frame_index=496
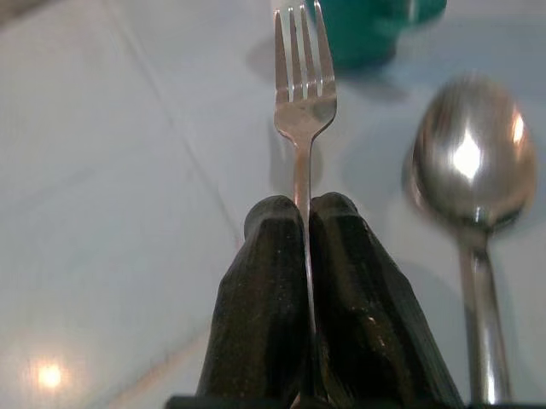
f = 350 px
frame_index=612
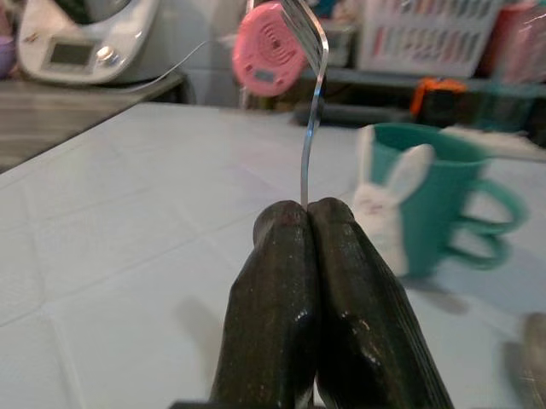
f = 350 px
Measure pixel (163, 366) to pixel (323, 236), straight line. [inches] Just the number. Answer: 5.5
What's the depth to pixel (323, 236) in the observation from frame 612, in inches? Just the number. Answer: 2.9
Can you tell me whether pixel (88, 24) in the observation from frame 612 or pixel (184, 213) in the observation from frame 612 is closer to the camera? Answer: pixel (184, 213) in the observation from frame 612
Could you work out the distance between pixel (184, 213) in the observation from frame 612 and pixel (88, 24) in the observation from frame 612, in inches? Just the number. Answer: 27.2
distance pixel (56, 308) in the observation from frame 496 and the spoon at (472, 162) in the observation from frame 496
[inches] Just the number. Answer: 6.0
